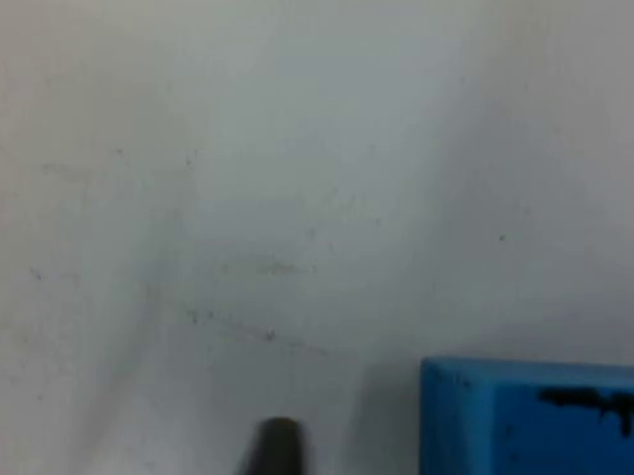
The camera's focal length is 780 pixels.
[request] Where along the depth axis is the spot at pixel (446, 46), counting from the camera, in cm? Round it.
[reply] 15 centimeters
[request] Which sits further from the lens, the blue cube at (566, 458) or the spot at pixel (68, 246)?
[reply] the spot at pixel (68, 246)
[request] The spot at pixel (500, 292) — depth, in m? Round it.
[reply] 0.15 meters
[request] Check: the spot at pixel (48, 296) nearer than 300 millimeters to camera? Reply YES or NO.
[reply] YES
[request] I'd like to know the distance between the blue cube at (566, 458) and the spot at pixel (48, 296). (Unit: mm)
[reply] 97 millimeters
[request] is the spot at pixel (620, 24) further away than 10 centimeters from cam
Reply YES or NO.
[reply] YES
